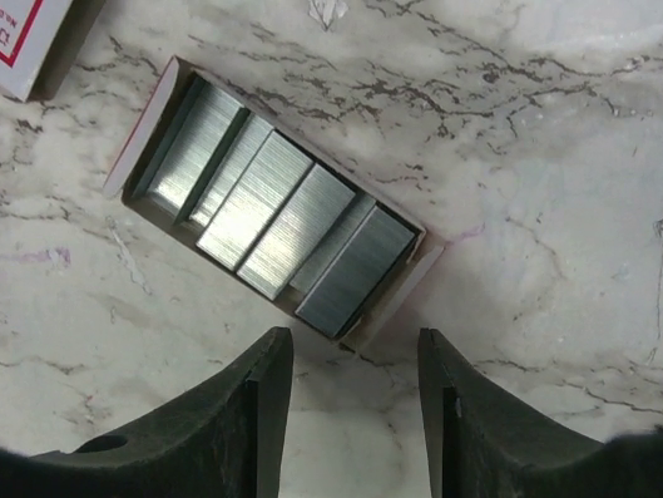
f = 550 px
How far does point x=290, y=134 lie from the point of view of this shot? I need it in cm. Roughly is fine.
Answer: approx. 13 cm
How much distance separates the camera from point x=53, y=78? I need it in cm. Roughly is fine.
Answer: approx. 14 cm
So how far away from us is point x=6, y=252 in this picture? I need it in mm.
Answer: approx. 163 mm
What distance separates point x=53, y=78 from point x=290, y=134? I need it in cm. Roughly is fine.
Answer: approx. 6 cm
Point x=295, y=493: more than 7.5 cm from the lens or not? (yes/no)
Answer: yes
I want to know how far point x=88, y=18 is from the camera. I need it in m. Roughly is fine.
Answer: approx. 0.14 m
